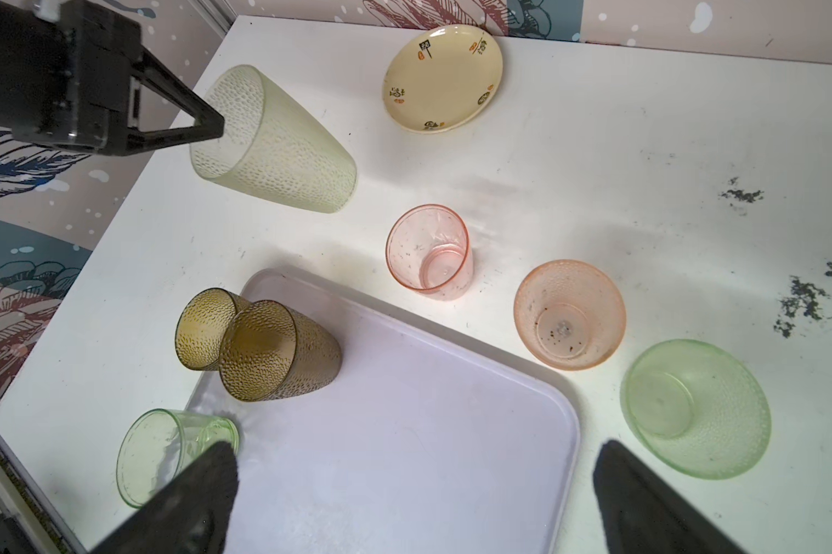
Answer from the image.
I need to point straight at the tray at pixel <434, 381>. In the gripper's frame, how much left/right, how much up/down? right 0.015 m, down 0.170 m
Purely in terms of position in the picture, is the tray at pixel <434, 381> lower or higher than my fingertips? higher
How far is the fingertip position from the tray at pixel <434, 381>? 0.262 m
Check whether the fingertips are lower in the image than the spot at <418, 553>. no
